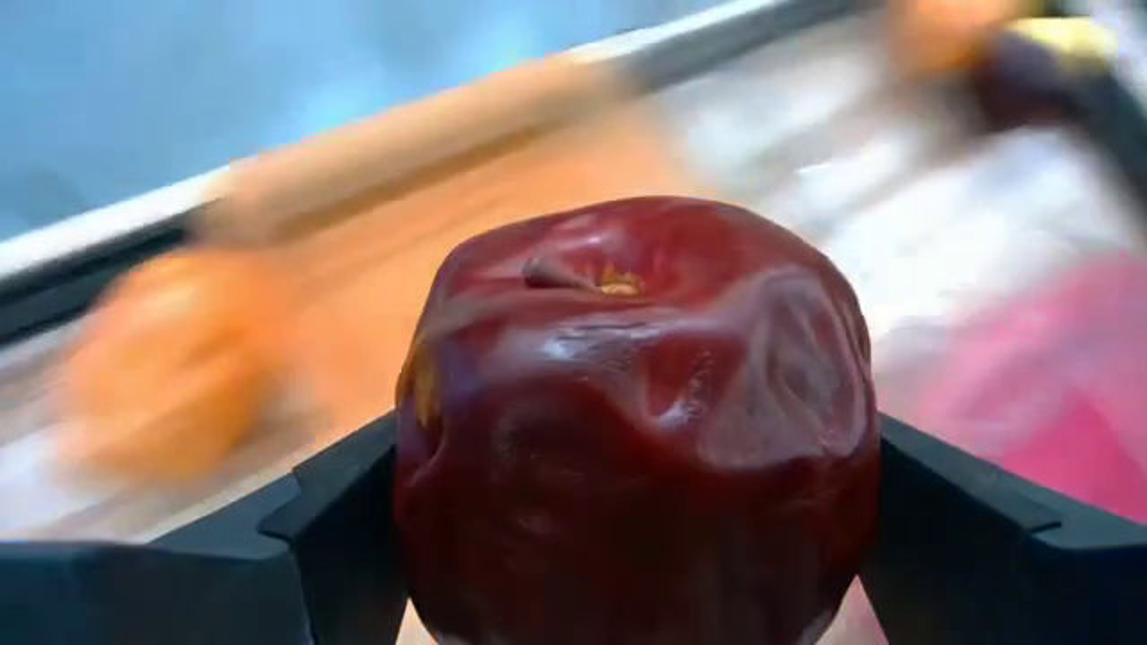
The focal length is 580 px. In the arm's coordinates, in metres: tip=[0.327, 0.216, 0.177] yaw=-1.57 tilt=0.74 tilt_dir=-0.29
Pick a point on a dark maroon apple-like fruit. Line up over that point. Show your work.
Dark maroon apple-like fruit: at (637, 430)
Spot straight below the gripper: (630, 428)
Error right in the image ≈ -0.015 m
Error up in the image ≈ -0.009 m
Image right, in the arm's axes = (cos(yaw), sin(yaw)) = (cos(-1.57), sin(-1.57)) = (0.001, -1.000)
Image up, in the arm's axes = (-sin(yaw), cos(yaw)) = (1.000, 0.001)
Move = error right × image right + error up × image up = -0.015 × (0.001, -1.000) + (-0.009) × (1.000, 0.001) = (-0.009, 0.015) m
New position = tip + move = (0.327, 0.216) + (-0.009, 0.015) = (0.318, 0.231) m
Distance to move = √((-0.009)² + 0.015²) = 0.017 m
Lined up before moving (within 0.02 m)? 0.017 < 0.02, so yes
